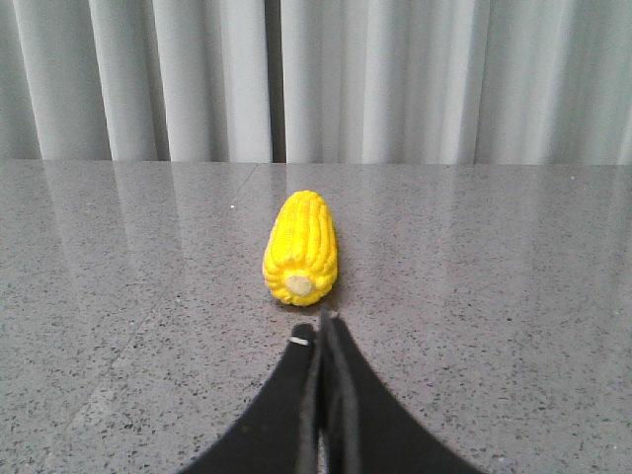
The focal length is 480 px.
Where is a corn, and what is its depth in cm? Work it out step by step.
Location: (301, 246)
Endpoints: (267, 247), (338, 247)
Size in pixels = 338 - 267 = 71 px
Physical size ~ 5.0 cm
Depth = focal length * physical size / size in pixels = 480 * 5.0 / 71 = 33.8 cm
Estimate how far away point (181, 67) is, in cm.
68.8
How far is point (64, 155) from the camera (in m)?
0.74
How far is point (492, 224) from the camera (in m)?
0.47
